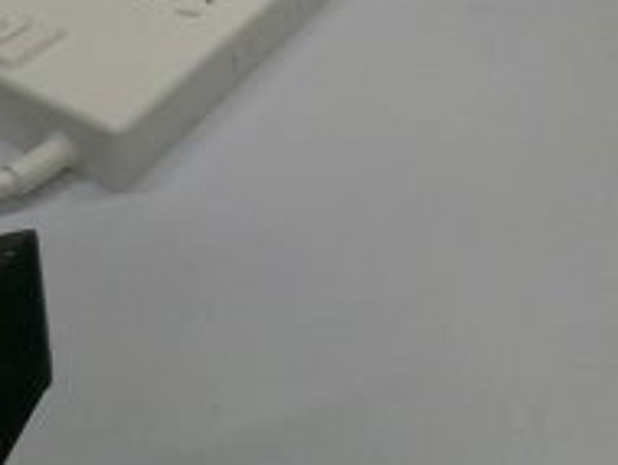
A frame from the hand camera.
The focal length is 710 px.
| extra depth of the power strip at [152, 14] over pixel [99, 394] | 7.8 centimetres |
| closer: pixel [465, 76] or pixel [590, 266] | Pixel [590, 266] |
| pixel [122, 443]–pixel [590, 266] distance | 15.7 centimetres |
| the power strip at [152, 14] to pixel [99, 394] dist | 14.1 centimetres |
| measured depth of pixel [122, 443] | 16.5 centimetres |
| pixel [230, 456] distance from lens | 16.8 centimetres |
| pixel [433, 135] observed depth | 27.1 centimetres |
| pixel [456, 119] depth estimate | 28.2 centimetres |
